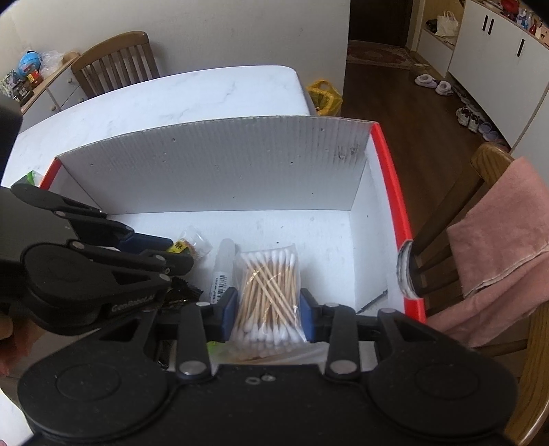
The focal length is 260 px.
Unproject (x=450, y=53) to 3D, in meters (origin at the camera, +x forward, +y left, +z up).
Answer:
(1.325, -1.527, 1.542)

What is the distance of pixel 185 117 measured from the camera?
33.4 cm

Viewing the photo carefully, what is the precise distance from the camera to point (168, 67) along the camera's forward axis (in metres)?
0.940

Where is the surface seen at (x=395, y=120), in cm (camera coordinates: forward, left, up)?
(137.3, -80.2, 72.8)

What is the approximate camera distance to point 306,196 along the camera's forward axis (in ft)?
0.723

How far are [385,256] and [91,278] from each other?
14.5 centimetres

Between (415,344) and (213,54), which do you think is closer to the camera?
(415,344)

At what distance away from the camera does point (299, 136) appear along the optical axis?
0.536ft

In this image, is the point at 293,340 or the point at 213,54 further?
the point at 213,54

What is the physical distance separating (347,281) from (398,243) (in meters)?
0.099

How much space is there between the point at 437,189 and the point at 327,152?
1.262m

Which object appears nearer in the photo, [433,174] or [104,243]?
[104,243]

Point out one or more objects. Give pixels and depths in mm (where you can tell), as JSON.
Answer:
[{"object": "dark wrapper", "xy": [182, 292], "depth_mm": 186}, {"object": "pink towel", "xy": [498, 233]}, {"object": "swab bag", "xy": [268, 274], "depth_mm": 140}, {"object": "snack packet", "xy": [192, 240]}, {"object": "box", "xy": [213, 172], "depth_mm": 197}]

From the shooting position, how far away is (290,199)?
226 millimetres

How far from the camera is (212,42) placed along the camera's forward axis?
86.0cm

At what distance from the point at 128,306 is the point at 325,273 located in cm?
15.4

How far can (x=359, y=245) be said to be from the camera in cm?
19.5

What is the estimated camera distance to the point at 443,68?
4.939 ft
